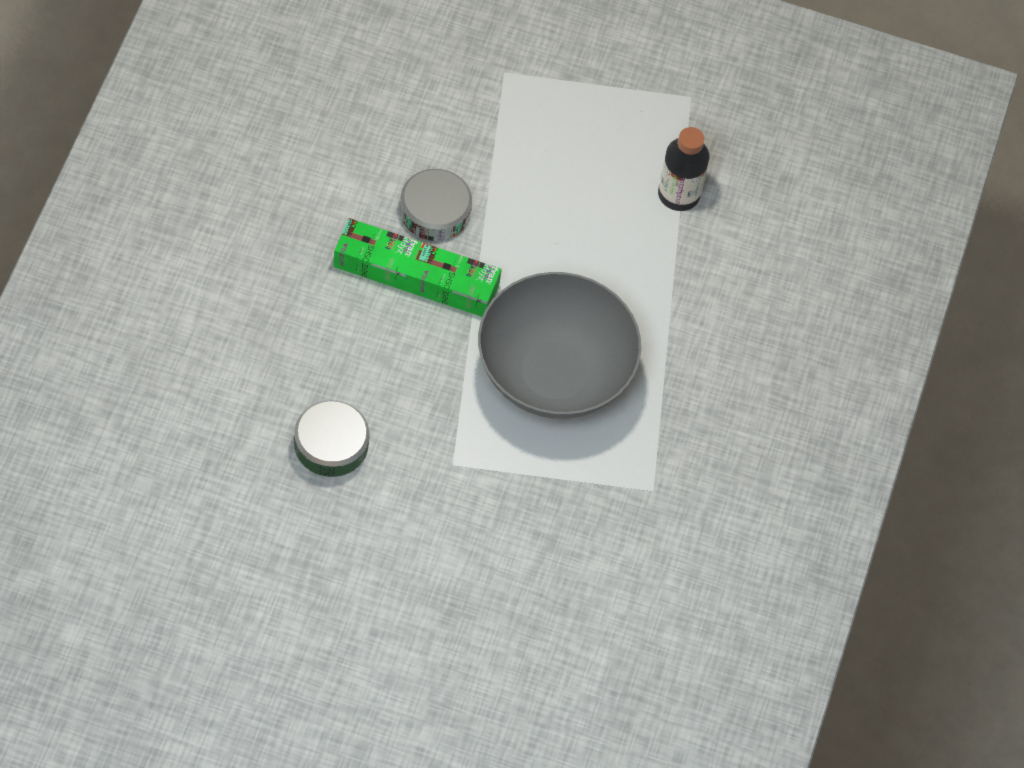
(1) Next, the distance between the bowl at column 559, row 344 and the box at column 416, row 267. Report lengths in metres.
Solution: 0.2m
(2) Quick one: depth of the box at column 416, row 267? Report lengths in metres.
Solution: 3.8m
(3) What distance is the can at column 331, row 438 from the camera at? Report lengths in metres.
Solution: 3.7m
